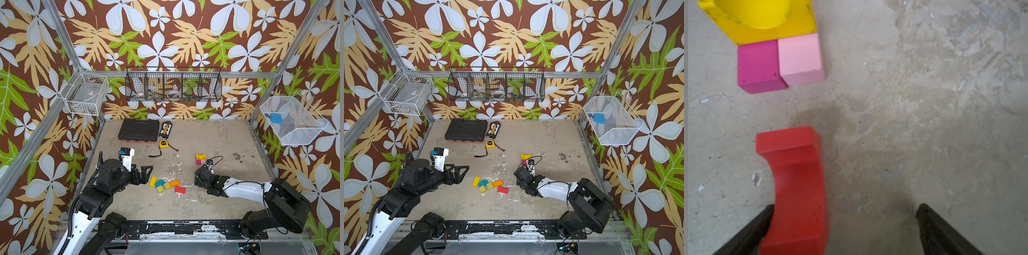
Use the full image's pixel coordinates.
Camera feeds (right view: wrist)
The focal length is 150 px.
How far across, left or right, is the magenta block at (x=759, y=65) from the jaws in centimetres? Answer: 5.8 cm to the left
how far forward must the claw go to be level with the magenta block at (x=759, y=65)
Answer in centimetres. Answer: 4.8 cm
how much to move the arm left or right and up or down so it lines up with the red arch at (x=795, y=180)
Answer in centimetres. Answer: 2.9 cm to the left, then 2.2 cm up
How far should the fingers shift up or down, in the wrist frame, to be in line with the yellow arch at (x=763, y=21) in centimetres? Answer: 10.2 cm up
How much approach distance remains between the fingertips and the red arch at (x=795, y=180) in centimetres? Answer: 0.5 cm
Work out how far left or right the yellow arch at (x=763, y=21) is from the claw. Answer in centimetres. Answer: 5.1 cm to the left
